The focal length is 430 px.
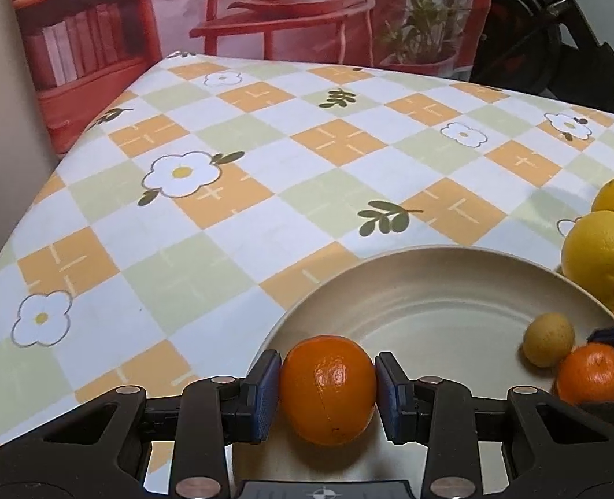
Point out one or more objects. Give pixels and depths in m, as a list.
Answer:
- orange (329,399): 0.136 m
- checked flower cloth (276,169): 0.303 m
- cream plate (426,296): 0.208 m
- exercise bike (580,24): 0.985 m

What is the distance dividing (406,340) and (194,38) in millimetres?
685

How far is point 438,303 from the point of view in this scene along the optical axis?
0.208 meters

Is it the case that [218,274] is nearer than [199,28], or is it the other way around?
[218,274]

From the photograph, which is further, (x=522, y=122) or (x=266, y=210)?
(x=522, y=122)

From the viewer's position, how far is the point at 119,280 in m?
0.226

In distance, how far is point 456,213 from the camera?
0.276 m

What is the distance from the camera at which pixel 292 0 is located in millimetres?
752

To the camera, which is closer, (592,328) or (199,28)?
(592,328)

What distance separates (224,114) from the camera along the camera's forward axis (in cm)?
36.1

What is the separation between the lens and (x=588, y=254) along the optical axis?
19.6 cm

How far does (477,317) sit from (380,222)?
0.090 m

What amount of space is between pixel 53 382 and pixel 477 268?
220 millimetres

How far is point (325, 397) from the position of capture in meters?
0.136

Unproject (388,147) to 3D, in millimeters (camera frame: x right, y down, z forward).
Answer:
(64, -81, 331)

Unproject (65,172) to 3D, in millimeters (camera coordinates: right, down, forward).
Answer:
(-193, -62, 302)

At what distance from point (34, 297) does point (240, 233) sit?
0.429ft

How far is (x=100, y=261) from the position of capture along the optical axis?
23.5cm
